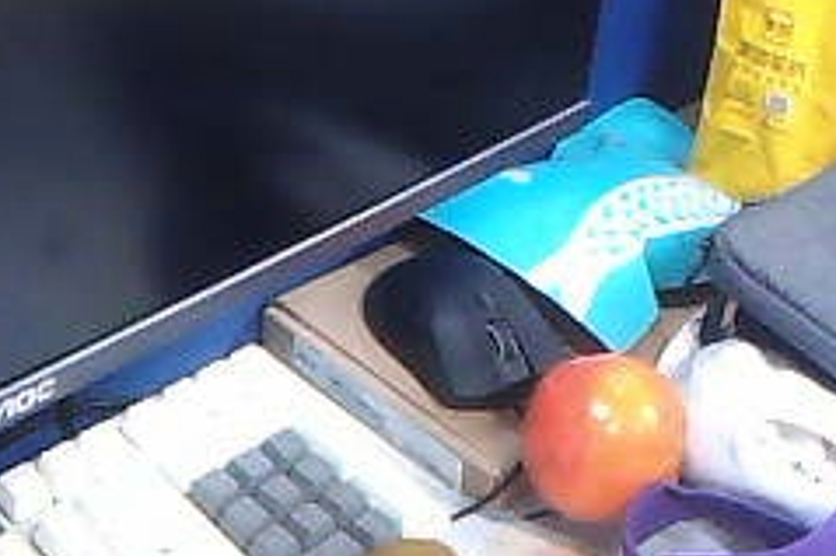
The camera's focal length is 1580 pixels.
Pulling the orange ball at (603, 428) toward the side edge of the photo it's farthest from: right or left?
A: left
B: right

A: left

With sorted(objs, key=lambda o: -o.x), would the orange ball at (603, 428) appear after or before a detection at the image's centre column?
A: after
B: before

B: before

